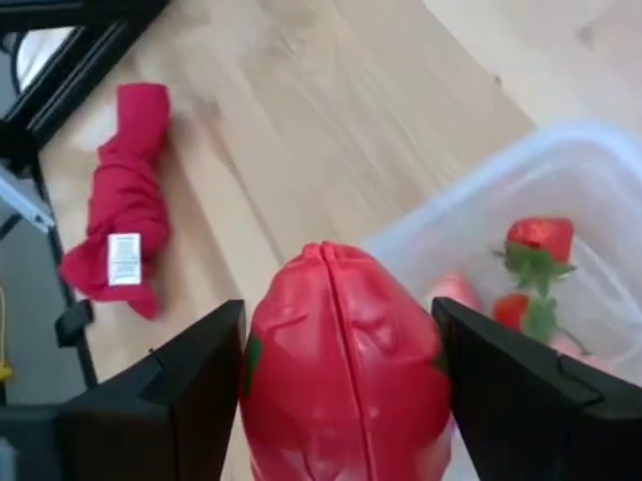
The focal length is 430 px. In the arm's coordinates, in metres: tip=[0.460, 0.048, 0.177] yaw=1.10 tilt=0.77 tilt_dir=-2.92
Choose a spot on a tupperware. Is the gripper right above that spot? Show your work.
Tupperware: pixel (615, 189)
Where the gripper would land: (337, 315)
Error right in the image ≈ 0.073 m
Error up in the image ≈ 0.054 m
Image right, in the arm's axes = (cos(yaw), sin(yaw)) = (cos(1.10), sin(1.10)) = (0.454, 0.891)
Image up, in the arm's axes = (-sin(yaw), cos(yaw)) = (-0.891, 0.454)
Move = error right × image right + error up × image up = 0.073 × (0.454, 0.891) + 0.054 × (-0.891, 0.454) = (-0.015, 0.090) m
Target = tip + move = (0.460, 0.048) + (-0.015, 0.090) = (0.445, 0.138) m
Distance to move = √((-0.015)² + 0.090²) = 0.091 m
Lined up (within 0.02 m)? 0.091 ≥ 0.02, so no
